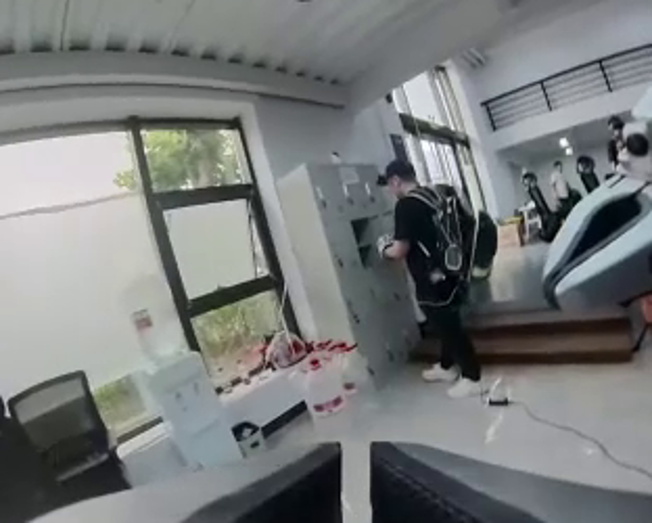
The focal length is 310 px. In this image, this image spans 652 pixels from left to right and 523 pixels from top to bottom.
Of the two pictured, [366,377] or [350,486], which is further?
[366,377]

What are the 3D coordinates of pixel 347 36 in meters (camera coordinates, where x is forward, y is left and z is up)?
(2.355, -0.157, 1.906)

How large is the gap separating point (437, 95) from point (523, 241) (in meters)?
3.375

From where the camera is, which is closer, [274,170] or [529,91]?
[274,170]

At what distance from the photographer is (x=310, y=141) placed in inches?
115.61

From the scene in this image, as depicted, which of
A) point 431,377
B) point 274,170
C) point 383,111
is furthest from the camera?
point 383,111

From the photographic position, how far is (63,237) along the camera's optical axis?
1788 millimetres

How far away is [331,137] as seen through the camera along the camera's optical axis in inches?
123.28

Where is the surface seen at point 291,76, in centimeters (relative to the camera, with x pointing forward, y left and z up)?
(273.2, 34.0, 173.7)

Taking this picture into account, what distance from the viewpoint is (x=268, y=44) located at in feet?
7.369

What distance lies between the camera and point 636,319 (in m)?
1.675

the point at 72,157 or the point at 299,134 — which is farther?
the point at 299,134

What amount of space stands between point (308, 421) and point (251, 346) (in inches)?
30.75

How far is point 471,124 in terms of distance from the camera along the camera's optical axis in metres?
6.039

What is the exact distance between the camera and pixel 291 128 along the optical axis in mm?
2814

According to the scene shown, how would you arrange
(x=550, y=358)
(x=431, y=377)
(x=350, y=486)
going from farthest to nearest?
(x=431, y=377) → (x=550, y=358) → (x=350, y=486)

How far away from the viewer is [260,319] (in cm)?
265.8

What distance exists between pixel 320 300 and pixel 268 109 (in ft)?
5.728

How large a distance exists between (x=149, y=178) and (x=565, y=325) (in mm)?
3345

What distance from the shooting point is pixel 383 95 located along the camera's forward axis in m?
2.977

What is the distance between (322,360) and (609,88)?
752.8cm

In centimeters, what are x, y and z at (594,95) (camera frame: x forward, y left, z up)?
(475.6, -540.6, 355.1)

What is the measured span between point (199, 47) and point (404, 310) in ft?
9.055
